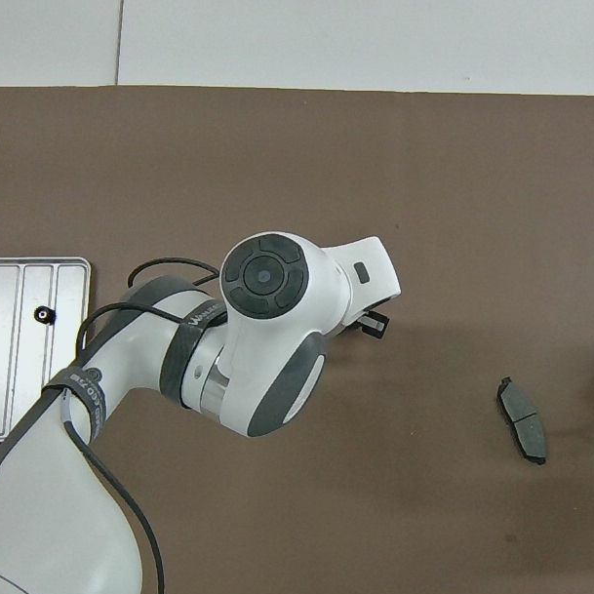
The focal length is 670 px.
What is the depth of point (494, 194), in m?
0.914
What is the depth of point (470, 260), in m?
0.895
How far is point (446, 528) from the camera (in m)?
0.850
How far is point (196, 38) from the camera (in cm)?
93.9
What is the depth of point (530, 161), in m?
0.923
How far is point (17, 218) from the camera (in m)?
0.896
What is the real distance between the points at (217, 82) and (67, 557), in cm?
72.9
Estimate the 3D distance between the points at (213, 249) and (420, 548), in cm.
47.8
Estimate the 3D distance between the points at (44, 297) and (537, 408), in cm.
66.6
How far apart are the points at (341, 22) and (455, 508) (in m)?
0.691
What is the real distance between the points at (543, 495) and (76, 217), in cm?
71.8
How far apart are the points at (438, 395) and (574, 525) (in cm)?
24.0
